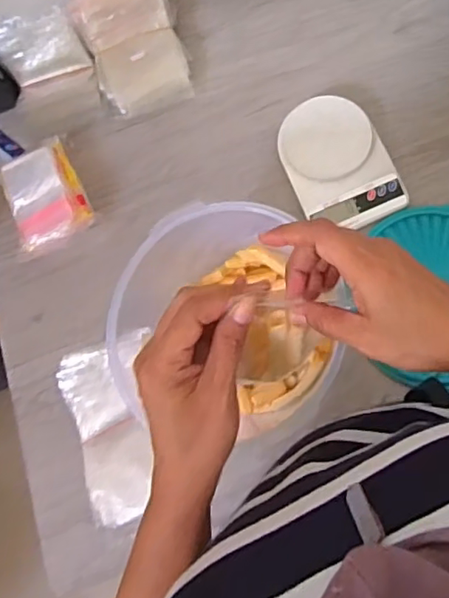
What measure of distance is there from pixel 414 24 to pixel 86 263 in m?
0.543

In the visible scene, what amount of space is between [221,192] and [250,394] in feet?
0.847

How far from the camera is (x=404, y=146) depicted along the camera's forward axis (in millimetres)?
664

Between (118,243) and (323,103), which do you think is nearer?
(323,103)

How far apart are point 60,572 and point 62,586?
0.042 feet

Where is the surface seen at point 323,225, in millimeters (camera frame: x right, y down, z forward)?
(62, -47, 331)

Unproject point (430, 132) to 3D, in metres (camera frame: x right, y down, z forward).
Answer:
(0.270, -0.219, 0.656)

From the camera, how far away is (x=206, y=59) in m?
0.746

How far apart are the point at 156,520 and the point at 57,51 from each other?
0.615 metres

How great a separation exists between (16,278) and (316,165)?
1.252 feet

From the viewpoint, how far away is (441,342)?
321 mm

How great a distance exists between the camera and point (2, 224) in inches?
31.13

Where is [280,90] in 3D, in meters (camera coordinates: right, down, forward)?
(0.076, -0.294, 0.719)

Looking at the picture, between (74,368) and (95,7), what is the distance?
45.4 centimetres

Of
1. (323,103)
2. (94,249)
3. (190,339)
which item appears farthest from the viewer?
(94,249)

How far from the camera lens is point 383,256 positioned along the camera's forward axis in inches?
12.73

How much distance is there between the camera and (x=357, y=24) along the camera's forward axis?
693 mm

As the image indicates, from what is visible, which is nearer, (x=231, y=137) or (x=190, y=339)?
(x=190, y=339)

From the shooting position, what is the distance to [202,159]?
746 mm

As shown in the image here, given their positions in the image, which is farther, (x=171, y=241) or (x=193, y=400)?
(x=171, y=241)

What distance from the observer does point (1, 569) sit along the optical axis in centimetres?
165.4

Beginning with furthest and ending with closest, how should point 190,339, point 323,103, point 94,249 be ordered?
point 94,249 → point 323,103 → point 190,339

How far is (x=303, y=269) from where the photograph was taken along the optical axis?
0.374 metres
